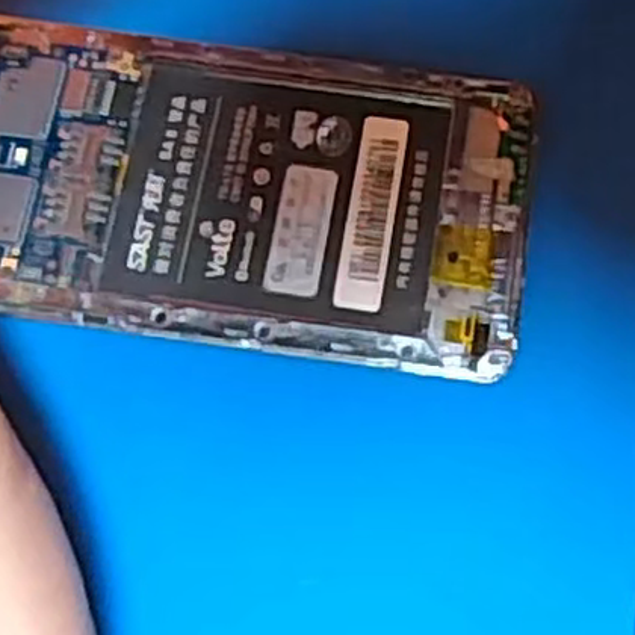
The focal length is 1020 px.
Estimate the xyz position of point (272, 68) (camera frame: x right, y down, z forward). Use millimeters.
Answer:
(-11, -60, 242)

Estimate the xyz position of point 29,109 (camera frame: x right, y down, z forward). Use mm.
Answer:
(-67, -49, 244)

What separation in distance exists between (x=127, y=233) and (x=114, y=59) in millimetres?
43

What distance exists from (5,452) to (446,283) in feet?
0.32

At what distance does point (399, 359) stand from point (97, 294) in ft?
0.22

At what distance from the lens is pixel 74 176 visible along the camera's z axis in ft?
0.79

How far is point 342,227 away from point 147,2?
77 mm

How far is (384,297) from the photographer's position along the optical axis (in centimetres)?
23.2

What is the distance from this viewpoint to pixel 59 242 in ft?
0.78

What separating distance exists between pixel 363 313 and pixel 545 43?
80mm

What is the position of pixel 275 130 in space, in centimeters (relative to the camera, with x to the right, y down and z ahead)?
(-1.0, -4.5, 24.1)

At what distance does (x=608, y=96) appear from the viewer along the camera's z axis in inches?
9.33

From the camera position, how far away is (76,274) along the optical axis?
237mm

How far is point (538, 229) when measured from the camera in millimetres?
233

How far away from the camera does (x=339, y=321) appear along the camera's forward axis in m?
0.23

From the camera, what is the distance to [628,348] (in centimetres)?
22.8

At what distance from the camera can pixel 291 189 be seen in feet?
0.78
